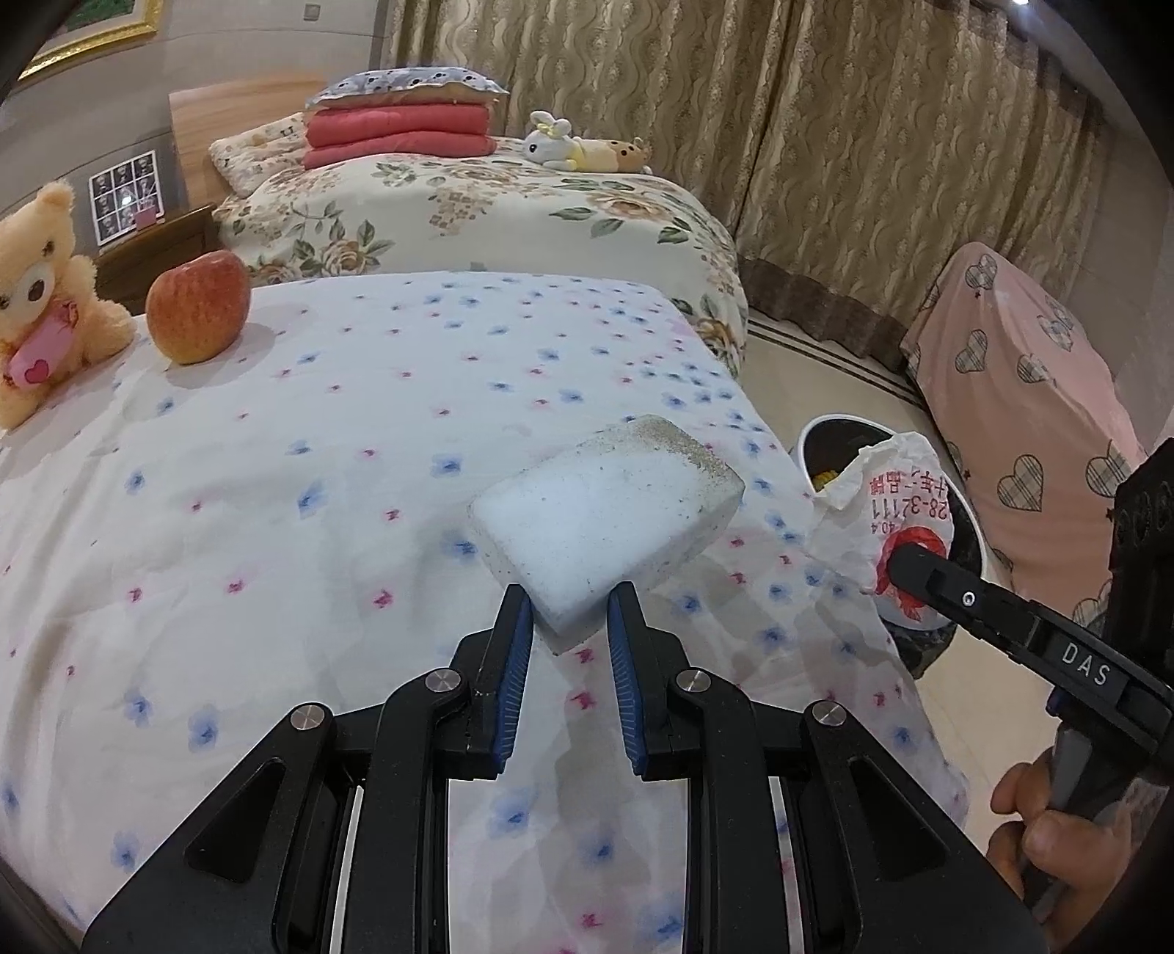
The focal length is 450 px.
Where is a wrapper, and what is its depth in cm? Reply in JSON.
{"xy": [892, 514], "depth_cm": 13.8}
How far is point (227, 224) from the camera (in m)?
0.862
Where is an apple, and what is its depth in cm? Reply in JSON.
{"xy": [197, 305], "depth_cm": 21.8}
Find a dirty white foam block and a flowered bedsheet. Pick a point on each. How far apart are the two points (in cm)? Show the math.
Dirty white foam block: at (610, 518), depth ≈ 12.8 cm
Flowered bedsheet: at (331, 456), depth ≈ 20.7 cm
Difference across the image ≈ 13.3 cm
Depth difference = 20.7 − 12.8 = 7.9 cm
Straight-line distance = √(difference across the image² + depth difference²) = √(13.3² + 7.9²) = 15.5 cm
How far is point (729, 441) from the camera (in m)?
0.252
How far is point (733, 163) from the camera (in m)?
1.437
